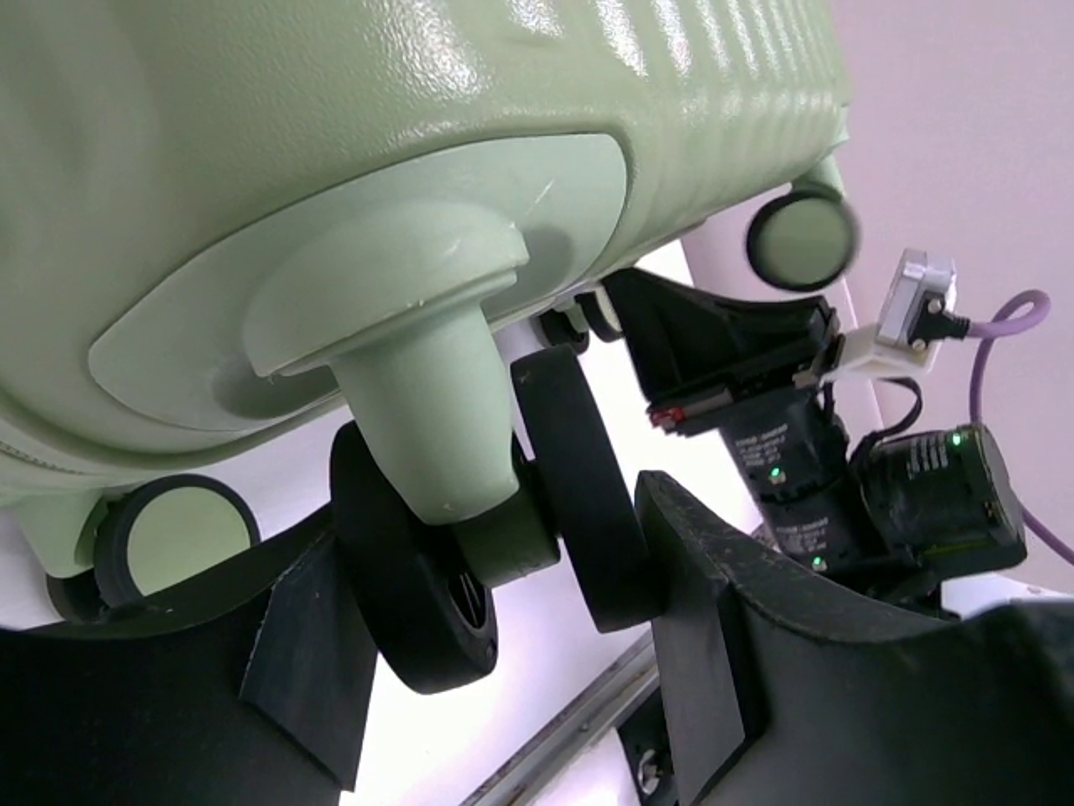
the black twin wheel at 571,487 real-world length - 5.2 centimeters
distance between the black twin wheel at 571,487 and the luggage at 336,168 - 6.2 centimeters
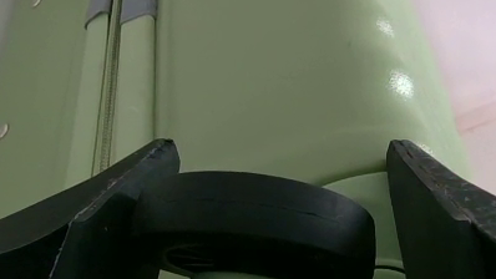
the black-and-green wheel at 259,227 real-world length - 5.1 centimeters
